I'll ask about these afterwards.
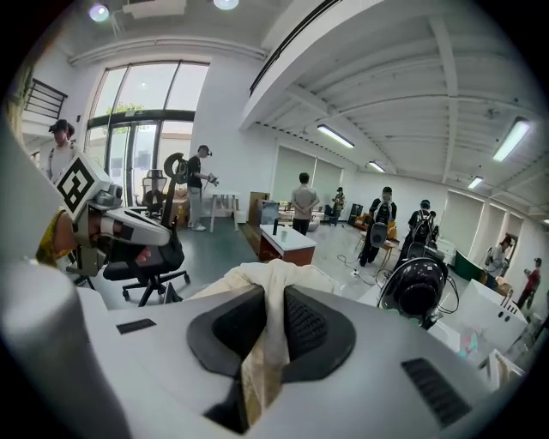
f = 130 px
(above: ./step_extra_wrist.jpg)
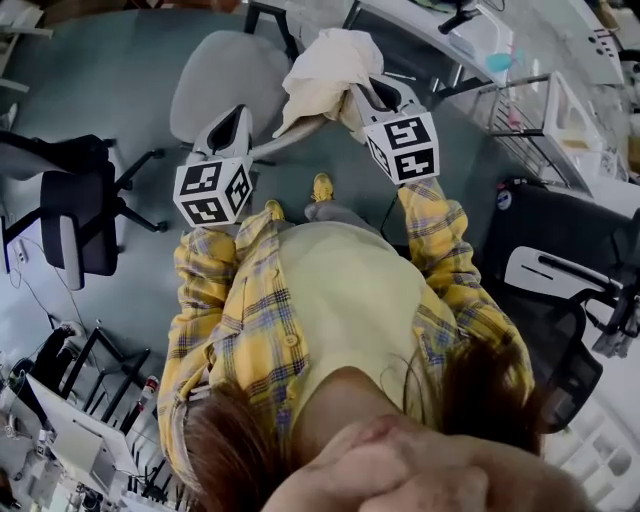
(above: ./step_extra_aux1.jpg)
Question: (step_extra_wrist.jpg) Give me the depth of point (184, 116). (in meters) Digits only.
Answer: 2.34

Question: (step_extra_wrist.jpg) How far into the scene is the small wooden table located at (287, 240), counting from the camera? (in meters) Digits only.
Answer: 1.28

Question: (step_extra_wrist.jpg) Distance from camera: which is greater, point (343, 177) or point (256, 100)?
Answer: point (343, 177)

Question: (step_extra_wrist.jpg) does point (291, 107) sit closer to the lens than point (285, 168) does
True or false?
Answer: True.

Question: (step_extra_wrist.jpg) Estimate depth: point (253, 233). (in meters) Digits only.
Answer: 2.75

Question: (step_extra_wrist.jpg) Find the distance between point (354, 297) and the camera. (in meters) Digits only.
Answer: 1.50

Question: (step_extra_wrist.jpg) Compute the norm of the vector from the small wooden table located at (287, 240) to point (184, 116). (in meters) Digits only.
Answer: 3.91

